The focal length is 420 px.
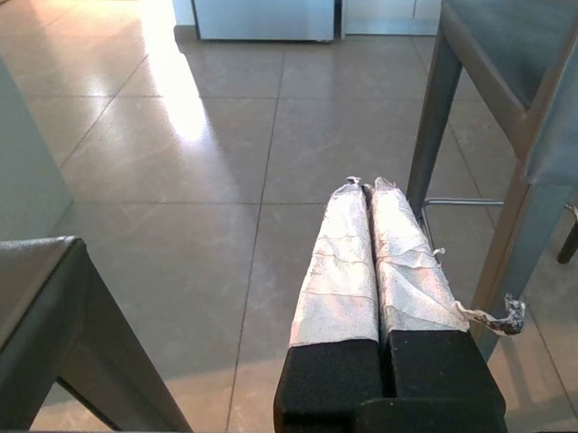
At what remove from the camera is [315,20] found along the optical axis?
1.849m

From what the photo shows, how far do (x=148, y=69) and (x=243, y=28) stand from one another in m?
0.463

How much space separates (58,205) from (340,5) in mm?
1428

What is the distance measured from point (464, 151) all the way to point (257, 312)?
835 millimetres

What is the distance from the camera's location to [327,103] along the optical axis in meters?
1.511

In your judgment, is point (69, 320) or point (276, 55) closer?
point (69, 320)

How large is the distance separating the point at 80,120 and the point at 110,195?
455mm

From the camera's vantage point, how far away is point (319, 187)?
1.173 meters

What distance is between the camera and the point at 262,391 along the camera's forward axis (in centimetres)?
74.9

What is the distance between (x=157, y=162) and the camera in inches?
50.02

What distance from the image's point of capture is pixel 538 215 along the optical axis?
0.352 meters

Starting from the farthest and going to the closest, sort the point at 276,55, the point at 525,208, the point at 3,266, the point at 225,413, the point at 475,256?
1. the point at 276,55
2. the point at 475,256
3. the point at 225,413
4. the point at 525,208
5. the point at 3,266

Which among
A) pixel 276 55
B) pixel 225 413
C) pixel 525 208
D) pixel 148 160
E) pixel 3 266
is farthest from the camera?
pixel 276 55

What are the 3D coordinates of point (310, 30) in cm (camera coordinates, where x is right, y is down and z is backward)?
(10.1, -83.2, -188.3)

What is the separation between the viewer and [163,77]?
170.2 centimetres

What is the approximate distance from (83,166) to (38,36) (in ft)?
3.863

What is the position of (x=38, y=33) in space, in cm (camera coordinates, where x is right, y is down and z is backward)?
(-115.9, -85.4, -207.3)

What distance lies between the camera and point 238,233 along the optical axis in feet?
3.424

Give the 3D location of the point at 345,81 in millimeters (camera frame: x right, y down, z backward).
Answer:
(223, -527, -1639)

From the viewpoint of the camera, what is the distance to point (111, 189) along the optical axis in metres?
1.187

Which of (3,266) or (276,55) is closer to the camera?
(3,266)

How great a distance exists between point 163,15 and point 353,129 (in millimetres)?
1423

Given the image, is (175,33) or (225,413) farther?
(175,33)
